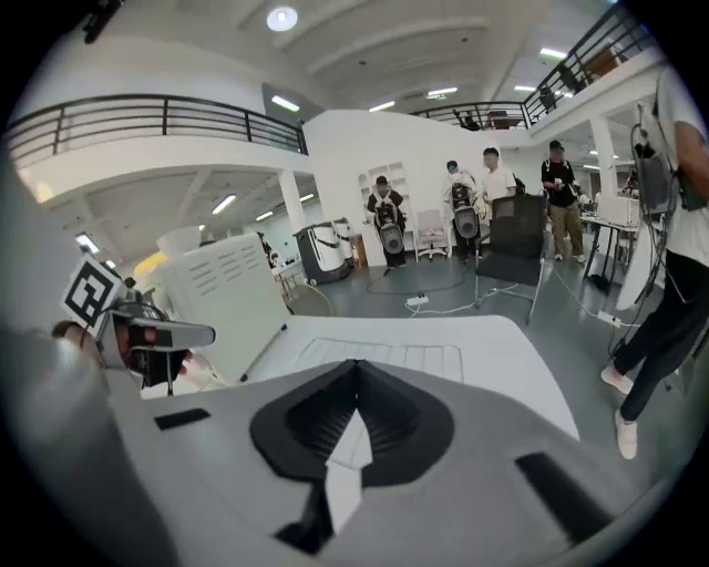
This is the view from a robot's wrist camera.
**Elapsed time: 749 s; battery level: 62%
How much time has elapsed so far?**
749 s

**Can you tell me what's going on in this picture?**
A fisheye view from a gripper shows a white surface in a large bright room where several people stand among chairs, cables and equipment.

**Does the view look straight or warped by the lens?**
Warped, like a fisheye lens.

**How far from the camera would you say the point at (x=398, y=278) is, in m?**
About 2.58 meters.

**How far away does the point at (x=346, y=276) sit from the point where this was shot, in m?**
About 3.27 meters.

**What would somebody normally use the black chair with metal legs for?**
It is normally used for sitting on.

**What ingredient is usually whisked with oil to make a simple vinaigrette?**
Vinegar

